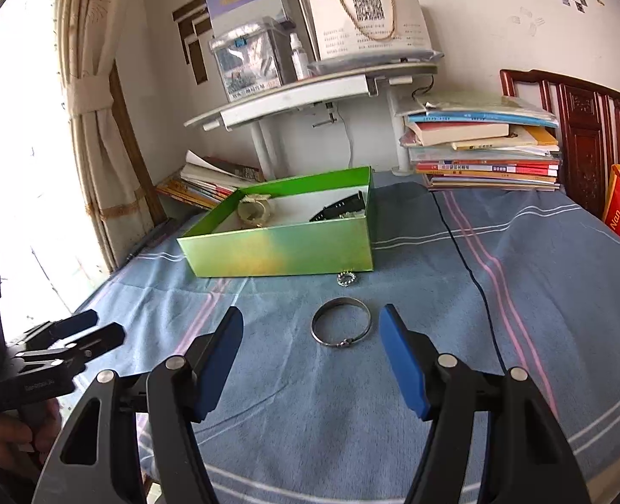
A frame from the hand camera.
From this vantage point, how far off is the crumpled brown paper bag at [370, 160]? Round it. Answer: I can't tell, because I don't see any crumpled brown paper bag.
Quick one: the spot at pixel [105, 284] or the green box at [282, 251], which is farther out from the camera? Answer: The spot at pixel [105, 284]
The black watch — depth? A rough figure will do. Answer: 439 mm
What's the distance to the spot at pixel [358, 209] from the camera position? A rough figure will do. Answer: 434 mm
